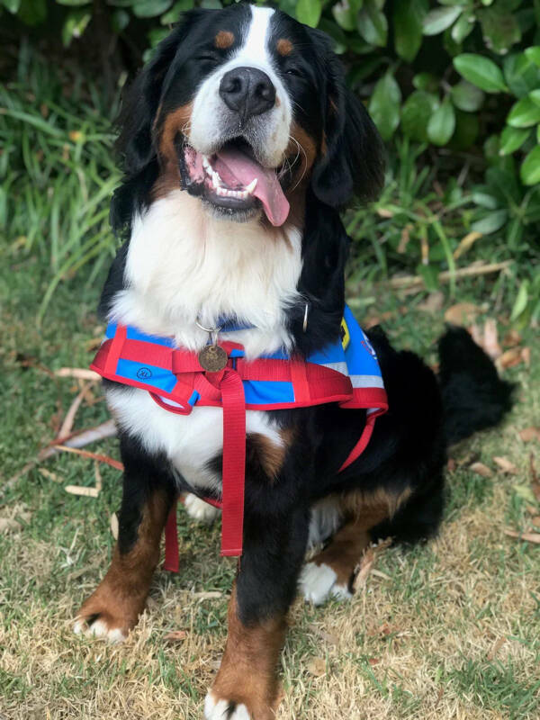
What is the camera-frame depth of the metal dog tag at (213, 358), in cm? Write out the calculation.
Opposite edges: (198, 358), (228, 358)
Actual size parallel to the image plane ≈ 7.0 cm
Apparent size = 228 - 198 = 30 px
Focal length ≈ 790 px
Distance from the camera = focal length × actual size / apparent size = 790 × 7.0 / 30 = 184.3 cm
